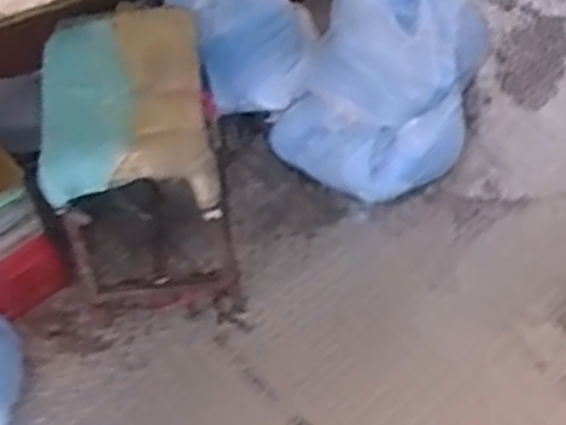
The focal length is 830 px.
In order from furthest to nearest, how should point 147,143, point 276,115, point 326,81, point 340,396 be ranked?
point 276,115
point 326,81
point 340,396
point 147,143

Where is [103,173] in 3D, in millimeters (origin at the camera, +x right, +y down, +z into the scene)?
(-314, -69, 1474)

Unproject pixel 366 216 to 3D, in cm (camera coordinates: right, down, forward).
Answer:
(20.5, 1.0, 203.9)

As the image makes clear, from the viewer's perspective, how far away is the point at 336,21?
1.909 metres

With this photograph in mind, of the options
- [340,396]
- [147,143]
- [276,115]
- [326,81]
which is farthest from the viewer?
[276,115]

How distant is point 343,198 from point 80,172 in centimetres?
78.2

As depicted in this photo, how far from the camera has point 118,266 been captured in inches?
76.09

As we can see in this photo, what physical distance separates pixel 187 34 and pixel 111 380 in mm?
732

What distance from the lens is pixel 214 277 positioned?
6.079 feet

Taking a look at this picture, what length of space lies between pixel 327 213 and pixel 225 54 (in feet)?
1.488

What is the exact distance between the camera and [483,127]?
2.179m

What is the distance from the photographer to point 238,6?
6.351 ft

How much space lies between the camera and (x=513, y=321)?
1.807 metres

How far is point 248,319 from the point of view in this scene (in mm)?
1843

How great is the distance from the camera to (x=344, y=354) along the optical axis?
1.797 metres

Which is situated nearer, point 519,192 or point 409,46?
point 409,46

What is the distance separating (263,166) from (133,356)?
0.594m

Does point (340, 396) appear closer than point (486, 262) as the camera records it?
Yes

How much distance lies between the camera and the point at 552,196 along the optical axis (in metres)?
2.055

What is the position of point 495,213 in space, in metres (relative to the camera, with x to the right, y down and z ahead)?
(0.523, 0.001, 2.023)

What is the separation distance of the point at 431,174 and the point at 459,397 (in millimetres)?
604

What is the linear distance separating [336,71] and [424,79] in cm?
20.3

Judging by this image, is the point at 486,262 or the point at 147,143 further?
the point at 486,262
